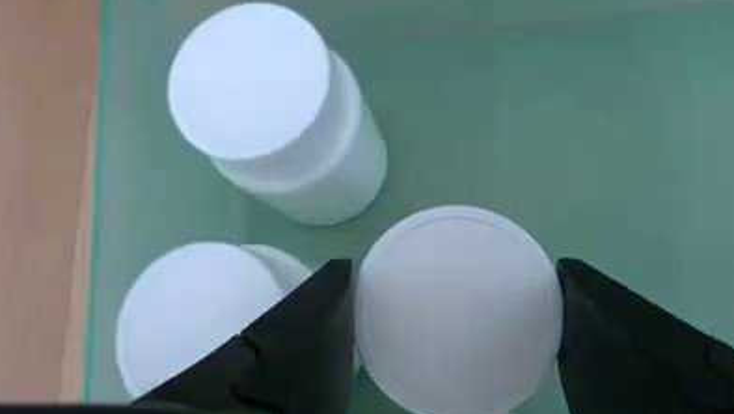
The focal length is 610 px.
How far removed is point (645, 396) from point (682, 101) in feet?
0.458

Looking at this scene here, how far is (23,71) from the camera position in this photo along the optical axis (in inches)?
8.65

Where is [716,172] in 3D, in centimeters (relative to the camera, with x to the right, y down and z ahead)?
(10.3, -1.0, 17.5)

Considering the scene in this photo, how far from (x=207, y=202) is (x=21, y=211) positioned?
0.067 metres

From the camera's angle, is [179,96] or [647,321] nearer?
[647,321]

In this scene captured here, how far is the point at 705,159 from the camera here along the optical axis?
0.577ft

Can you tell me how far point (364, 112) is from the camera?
0.146 m

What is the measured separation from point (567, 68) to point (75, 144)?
0.168m

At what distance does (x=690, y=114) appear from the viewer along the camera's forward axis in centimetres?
17.9

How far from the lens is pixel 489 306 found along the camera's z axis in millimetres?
99

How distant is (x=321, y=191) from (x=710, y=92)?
0.406 feet

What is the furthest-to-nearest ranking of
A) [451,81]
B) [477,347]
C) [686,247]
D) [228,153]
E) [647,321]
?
[451,81] → [686,247] → [228,153] → [477,347] → [647,321]

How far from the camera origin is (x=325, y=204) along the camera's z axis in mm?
163

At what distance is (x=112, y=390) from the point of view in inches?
7.40

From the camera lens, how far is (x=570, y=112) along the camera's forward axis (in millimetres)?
185

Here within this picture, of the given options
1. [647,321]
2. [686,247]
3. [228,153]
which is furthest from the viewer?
[686,247]

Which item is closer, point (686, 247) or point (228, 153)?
point (228, 153)

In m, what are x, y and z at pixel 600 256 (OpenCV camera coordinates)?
(0.068, 0.014, 0.174)

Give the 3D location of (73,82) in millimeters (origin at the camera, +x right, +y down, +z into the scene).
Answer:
(-105, -44, 216)

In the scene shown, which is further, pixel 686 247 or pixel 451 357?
pixel 686 247

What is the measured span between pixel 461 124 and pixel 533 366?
0.349ft

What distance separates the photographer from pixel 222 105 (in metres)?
0.128

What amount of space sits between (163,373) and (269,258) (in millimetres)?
29
